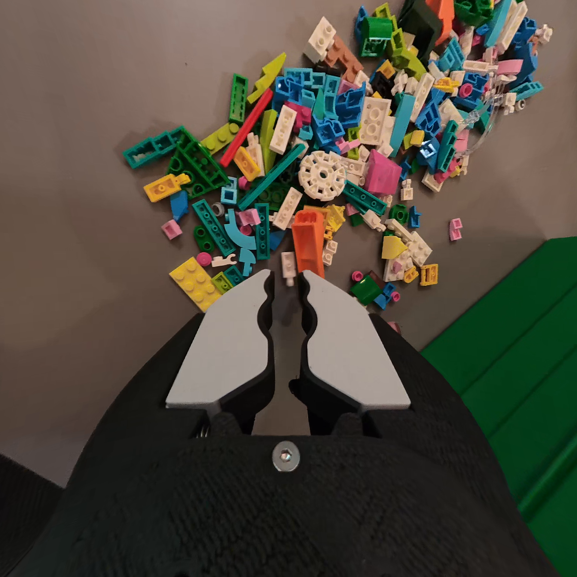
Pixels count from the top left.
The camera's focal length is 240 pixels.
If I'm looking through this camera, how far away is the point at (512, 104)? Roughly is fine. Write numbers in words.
eighteen centimetres
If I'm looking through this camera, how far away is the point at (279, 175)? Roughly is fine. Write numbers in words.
thirteen centimetres
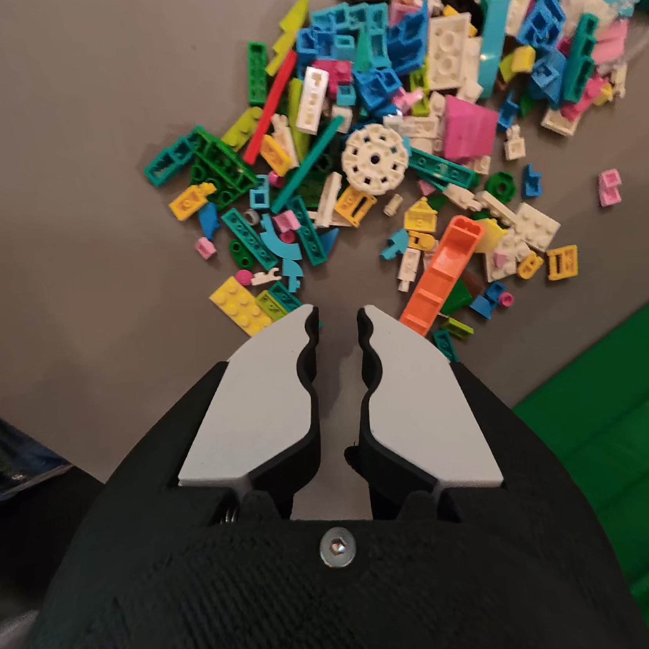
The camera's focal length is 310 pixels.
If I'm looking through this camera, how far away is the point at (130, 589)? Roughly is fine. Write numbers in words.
five centimetres
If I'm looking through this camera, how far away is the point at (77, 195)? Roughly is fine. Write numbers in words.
fifteen centimetres
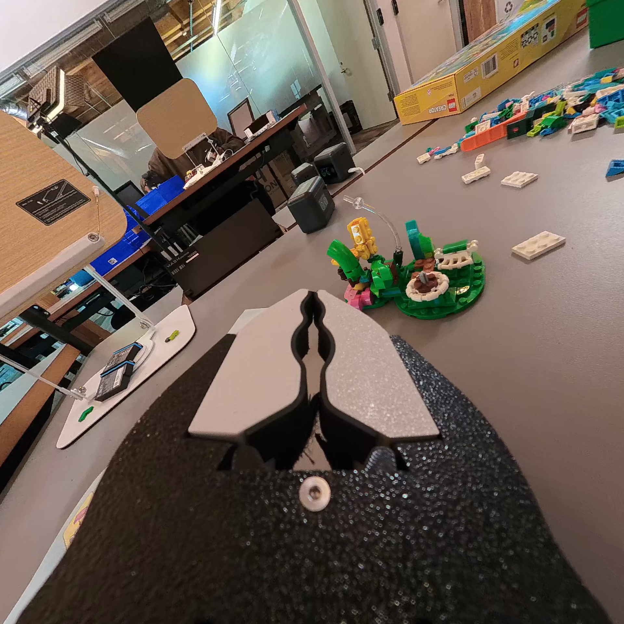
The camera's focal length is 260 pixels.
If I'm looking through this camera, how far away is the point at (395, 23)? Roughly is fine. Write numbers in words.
three hundred thirty-nine centimetres
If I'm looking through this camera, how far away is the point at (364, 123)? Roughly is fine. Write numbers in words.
four hundred sixty-five centimetres
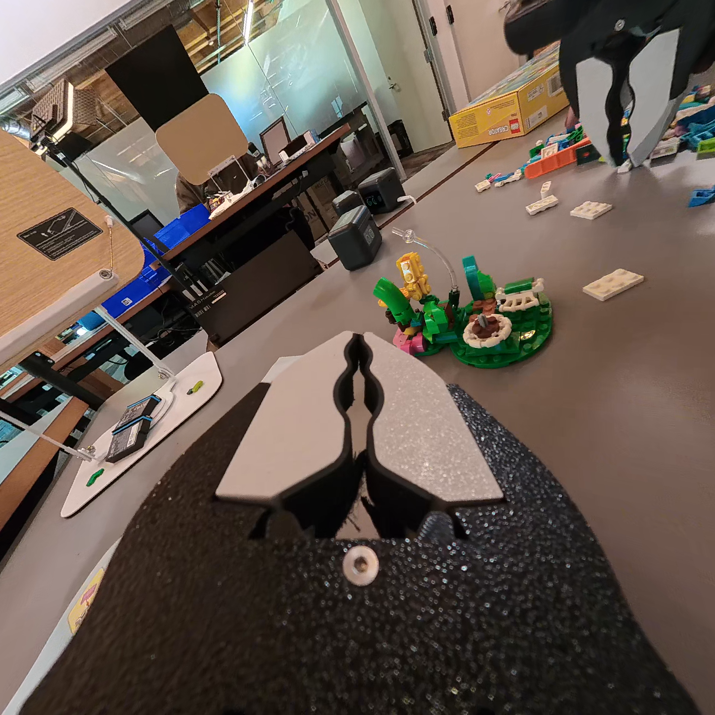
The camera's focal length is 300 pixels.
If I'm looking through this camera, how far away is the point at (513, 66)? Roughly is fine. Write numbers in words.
three hundred eighty-six centimetres
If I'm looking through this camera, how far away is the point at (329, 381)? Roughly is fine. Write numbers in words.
ten centimetres
